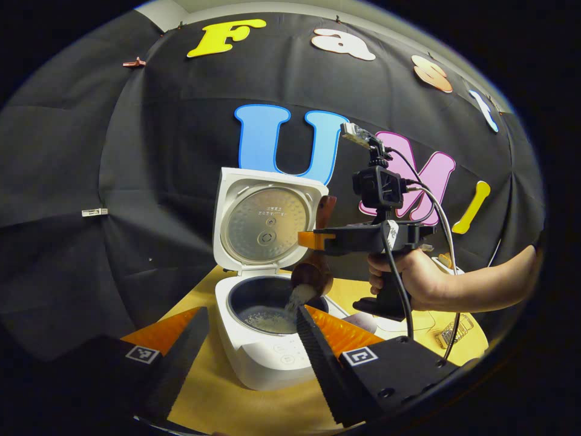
Question: Out of the spot at (159, 307) and the spot at (289, 142), which one is the farther away?
Answer: spot at (159, 307)

Question: Judging by depth only, is the spot at (236, 266) nearer to the viewer than the spot at (376, 128)? True or false?
Answer: True

Question: Let me know the depth of the spot at (305, 170). (in centimetres)
Answer: 56.6

Question: What depth does the camera see the spot at (115, 171) at? (in centimetres)
Answer: 44.5

Question: The spot at (318, 131): more than 80 cm from the lens or not? True or false?
Answer: False

Question: need distance the spot at (318, 131) to the spot at (115, 171)
(in centimetres)
Answer: 68.8

